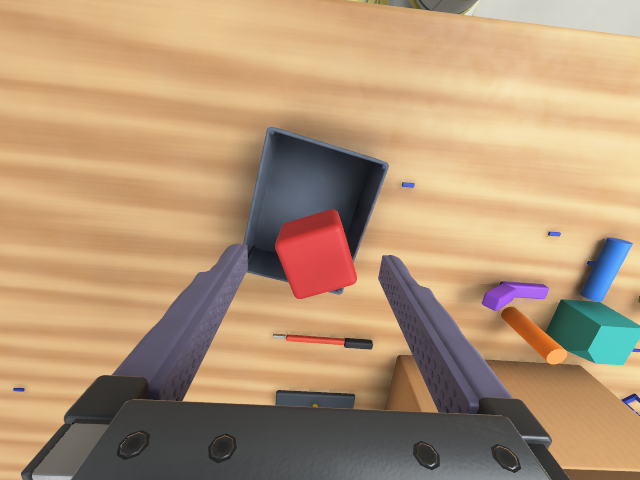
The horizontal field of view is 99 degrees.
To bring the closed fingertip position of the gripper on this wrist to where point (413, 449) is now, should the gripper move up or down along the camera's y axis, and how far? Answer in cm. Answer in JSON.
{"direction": "down", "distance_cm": 2.5}

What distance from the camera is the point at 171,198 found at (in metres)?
0.307

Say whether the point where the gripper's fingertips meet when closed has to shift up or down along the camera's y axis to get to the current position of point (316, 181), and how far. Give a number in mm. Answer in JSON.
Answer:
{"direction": "up", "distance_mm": 78}

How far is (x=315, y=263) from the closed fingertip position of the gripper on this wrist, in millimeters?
44

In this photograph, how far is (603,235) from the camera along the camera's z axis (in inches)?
13.14

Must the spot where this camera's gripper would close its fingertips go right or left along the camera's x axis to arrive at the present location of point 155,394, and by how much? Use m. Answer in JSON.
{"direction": "left", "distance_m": 0.039}

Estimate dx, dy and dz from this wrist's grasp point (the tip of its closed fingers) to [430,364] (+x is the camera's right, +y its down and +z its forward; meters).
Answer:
(0.042, 0.030, -0.071)

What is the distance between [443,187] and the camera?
309mm

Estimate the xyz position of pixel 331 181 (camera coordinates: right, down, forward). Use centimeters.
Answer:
(1.3, -6.4, 30.0)

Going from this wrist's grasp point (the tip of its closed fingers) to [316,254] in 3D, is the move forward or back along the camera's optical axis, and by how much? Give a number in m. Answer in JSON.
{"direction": "forward", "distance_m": 0.042}

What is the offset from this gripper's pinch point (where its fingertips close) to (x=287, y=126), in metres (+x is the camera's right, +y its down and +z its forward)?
(-0.030, -0.131, 0.115)

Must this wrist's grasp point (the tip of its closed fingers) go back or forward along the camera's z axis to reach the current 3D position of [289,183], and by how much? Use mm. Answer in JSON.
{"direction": "forward", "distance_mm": 132}

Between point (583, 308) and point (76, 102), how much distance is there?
0.623 m

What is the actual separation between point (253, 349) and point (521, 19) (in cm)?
122.6

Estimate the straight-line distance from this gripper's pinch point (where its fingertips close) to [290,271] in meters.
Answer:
0.052

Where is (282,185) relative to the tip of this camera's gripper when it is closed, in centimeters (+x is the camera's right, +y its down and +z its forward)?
(-3.8, -7.4, 13.2)

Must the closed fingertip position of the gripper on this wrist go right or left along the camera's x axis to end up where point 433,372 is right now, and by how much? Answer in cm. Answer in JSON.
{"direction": "right", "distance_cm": 4.2}

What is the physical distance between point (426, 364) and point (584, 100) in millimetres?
349

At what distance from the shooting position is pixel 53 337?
0.370 meters

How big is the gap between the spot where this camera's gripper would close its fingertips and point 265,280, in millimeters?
194
